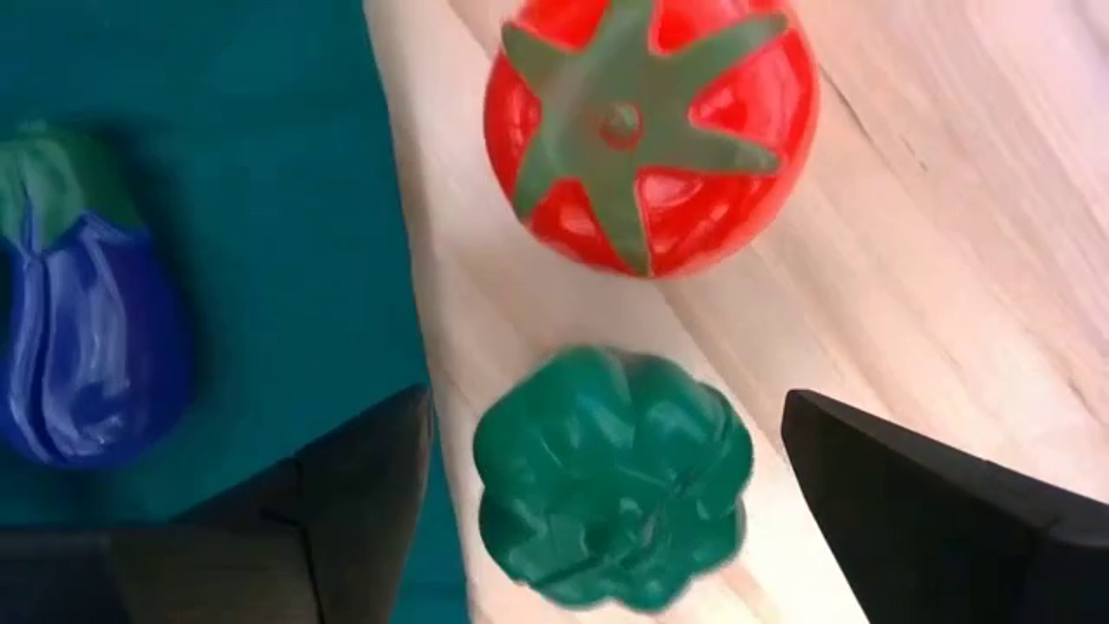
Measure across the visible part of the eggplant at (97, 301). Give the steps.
Real span ~ 7.3 cm
Opposite edges: (97, 139), (97, 468)
Span in the image = 468 - 139 = 329 px
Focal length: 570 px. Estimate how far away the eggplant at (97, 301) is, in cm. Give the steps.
Depth = focal length * real span / span in the image = 570 * 7.3 / 329 = 12.6 cm
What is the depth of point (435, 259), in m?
0.137
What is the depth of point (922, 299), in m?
0.129
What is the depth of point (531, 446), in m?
0.095
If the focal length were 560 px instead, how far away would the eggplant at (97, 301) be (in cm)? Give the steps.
Depth = focal length * real span / span in the image = 560 * 7.3 / 329 = 12.4 cm
